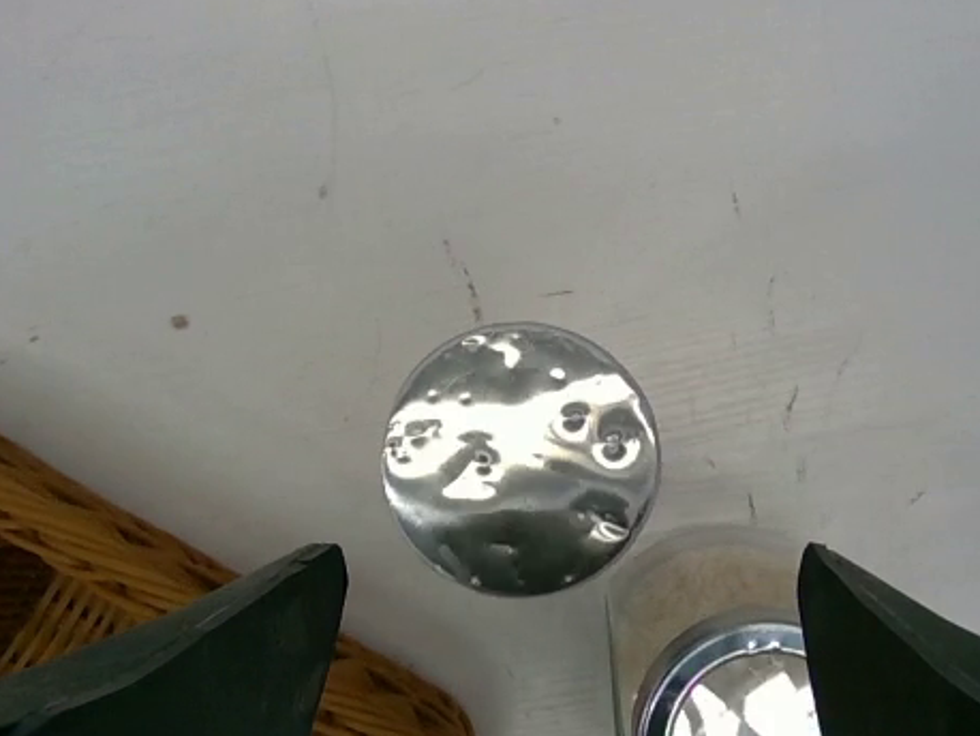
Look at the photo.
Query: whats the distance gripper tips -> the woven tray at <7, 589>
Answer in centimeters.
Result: Roughly 24.4 centimetres
